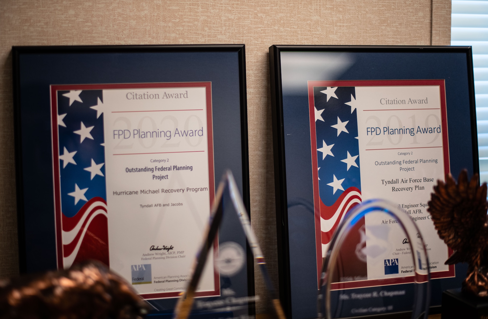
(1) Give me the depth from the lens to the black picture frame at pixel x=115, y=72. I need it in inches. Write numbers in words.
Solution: Eighteen inches.
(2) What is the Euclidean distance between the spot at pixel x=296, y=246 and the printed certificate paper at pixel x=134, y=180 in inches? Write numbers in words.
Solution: Nine inches.
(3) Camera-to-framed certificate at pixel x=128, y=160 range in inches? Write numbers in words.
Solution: Eighteen inches.
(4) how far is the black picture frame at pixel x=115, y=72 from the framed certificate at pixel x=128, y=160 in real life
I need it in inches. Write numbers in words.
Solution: Five inches.
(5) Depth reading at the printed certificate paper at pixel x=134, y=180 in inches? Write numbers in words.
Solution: Eighteen inches.
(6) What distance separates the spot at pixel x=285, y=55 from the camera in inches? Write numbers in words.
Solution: Nineteen inches.
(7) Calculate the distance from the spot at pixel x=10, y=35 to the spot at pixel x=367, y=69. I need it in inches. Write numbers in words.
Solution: Nineteen inches.
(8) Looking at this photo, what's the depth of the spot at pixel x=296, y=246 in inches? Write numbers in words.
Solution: Eighteen inches.
